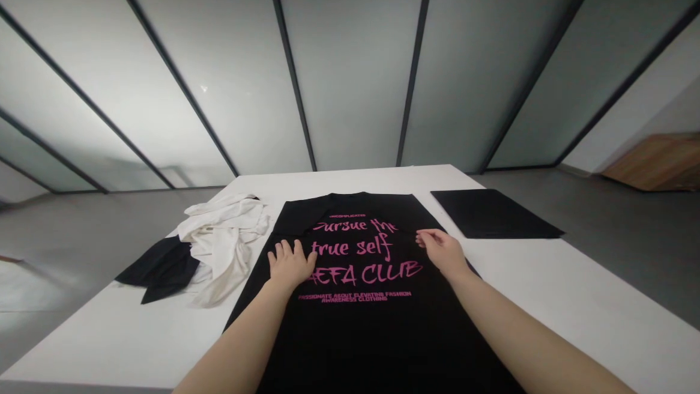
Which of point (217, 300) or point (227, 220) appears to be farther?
point (227, 220)

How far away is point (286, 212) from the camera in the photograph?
69.3 centimetres

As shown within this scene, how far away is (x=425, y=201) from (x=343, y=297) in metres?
0.54

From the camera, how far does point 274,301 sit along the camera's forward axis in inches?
13.76

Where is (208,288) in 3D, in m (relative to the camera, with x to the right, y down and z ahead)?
(-0.323, 0.277, 0.391)

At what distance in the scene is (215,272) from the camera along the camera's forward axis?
0.44m

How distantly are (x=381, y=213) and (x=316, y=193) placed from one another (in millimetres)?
313

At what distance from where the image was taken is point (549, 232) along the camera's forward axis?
0.59m

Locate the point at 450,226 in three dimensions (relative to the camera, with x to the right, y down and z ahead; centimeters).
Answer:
(31.2, 12.3, 61.3)

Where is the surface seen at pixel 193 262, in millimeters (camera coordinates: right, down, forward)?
(-441, 246, 483)

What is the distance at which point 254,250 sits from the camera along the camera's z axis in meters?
0.54

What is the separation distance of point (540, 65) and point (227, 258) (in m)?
2.80

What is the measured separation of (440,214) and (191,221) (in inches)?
33.82

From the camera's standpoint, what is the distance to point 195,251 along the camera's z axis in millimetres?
506

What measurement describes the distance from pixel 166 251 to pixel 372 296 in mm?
636

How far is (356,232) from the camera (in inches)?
23.23

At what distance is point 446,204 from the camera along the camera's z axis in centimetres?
73.0

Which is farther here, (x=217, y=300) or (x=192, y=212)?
(x=192, y=212)

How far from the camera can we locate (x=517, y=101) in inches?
78.39

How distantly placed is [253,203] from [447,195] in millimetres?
792

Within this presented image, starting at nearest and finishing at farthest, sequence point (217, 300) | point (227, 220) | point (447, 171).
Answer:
point (217, 300) → point (227, 220) → point (447, 171)

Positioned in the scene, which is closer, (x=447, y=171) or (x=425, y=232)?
(x=425, y=232)

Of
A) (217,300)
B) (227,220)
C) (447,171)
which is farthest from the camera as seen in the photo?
(447,171)
